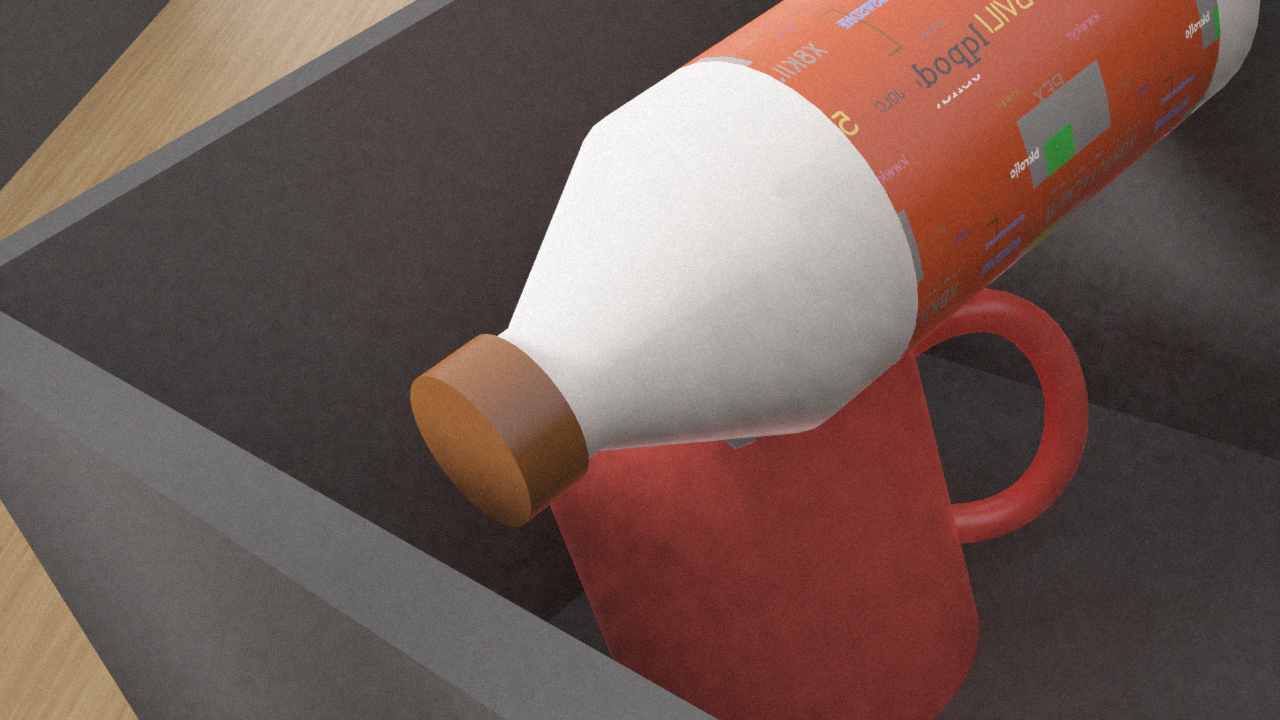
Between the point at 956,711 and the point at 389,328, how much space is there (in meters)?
0.16

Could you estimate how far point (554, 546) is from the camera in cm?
45.7

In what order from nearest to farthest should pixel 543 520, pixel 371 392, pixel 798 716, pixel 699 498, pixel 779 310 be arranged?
pixel 779 310
pixel 699 498
pixel 798 716
pixel 371 392
pixel 543 520

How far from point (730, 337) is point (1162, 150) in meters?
0.17

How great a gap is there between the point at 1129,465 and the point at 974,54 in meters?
0.18

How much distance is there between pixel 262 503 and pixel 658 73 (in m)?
0.23

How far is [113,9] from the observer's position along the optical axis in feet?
3.38

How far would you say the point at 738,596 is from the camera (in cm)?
35.9

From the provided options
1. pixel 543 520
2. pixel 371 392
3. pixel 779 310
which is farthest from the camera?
pixel 543 520

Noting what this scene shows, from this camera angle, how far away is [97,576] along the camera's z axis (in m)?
0.33

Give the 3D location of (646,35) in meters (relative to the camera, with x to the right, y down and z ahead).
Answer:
(0.002, -0.084, 0.436)

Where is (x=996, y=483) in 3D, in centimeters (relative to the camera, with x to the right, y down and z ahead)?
(9.7, 3.4, 45.6)

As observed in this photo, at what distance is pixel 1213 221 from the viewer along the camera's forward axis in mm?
403

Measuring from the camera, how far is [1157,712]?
14.78 inches

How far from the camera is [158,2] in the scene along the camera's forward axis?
1086mm

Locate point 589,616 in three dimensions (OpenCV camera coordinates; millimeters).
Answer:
(-14, 70, 459)

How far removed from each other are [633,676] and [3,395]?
0.16m

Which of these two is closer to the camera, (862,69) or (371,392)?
(862,69)

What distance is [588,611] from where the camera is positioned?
461 mm

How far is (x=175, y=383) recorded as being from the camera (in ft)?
1.22

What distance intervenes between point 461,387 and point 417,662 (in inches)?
2.97
